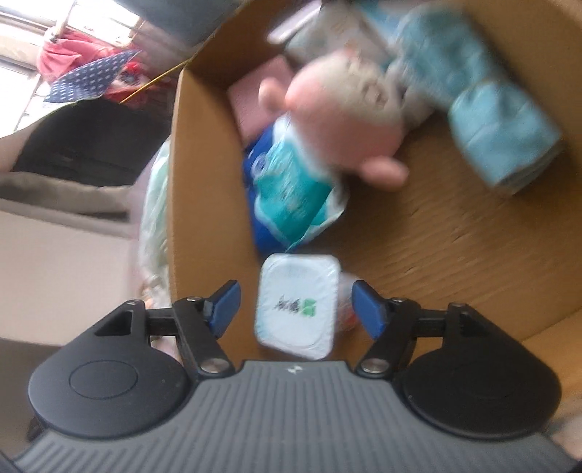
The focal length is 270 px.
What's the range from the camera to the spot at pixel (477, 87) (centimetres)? 12.5 centimetres
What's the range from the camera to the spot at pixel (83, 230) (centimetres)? 51.7 centimetres
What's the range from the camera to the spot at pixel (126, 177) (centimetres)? 76.9 centimetres
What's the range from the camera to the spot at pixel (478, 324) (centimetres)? 7.0 centimetres
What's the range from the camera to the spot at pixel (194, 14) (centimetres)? 86.1 centimetres
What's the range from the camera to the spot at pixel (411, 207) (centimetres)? 20.9 centimetres
